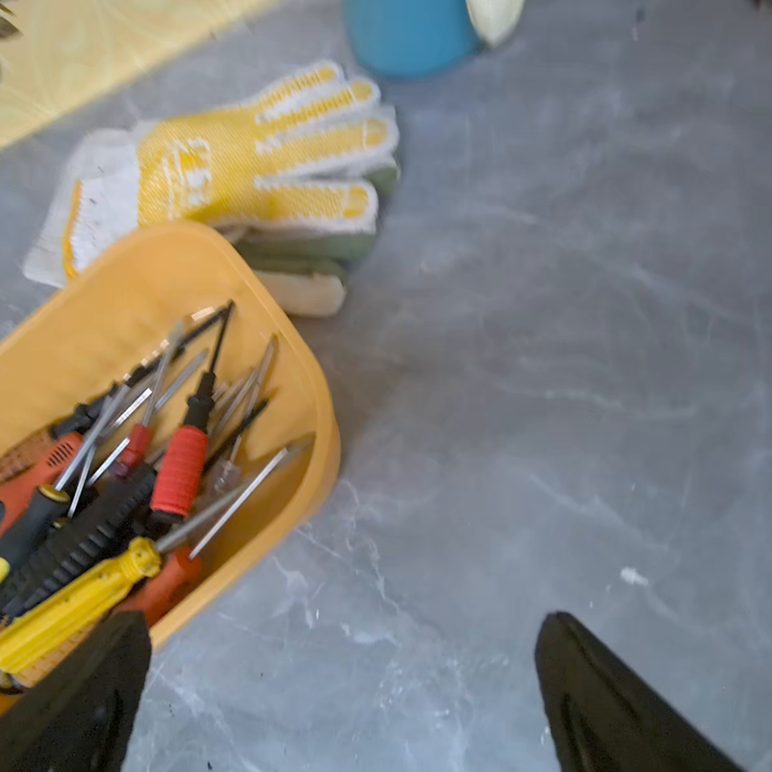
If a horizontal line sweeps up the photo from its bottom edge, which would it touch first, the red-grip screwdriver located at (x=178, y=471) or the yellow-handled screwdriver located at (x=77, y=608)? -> the yellow-handled screwdriver
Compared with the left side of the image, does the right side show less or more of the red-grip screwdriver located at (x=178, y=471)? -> less
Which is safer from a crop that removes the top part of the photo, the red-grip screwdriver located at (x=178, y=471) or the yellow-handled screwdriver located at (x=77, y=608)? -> the yellow-handled screwdriver
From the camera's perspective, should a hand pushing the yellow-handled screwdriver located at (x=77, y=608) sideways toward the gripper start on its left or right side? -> left
